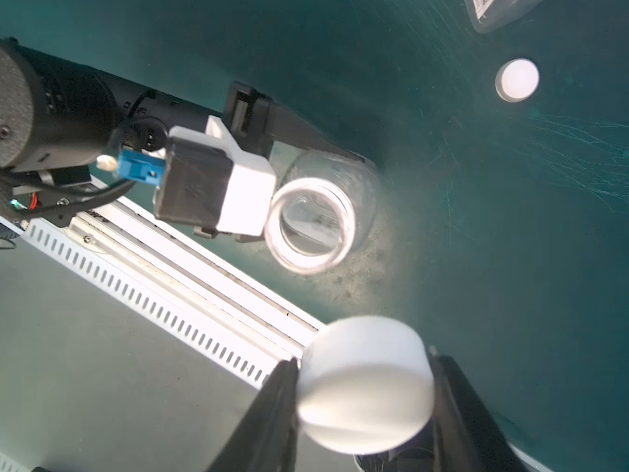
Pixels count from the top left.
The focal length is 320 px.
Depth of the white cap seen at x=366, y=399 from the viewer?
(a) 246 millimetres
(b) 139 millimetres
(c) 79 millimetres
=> (c)
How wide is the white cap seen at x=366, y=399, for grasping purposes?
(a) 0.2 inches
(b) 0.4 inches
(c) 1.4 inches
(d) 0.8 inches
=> (c)
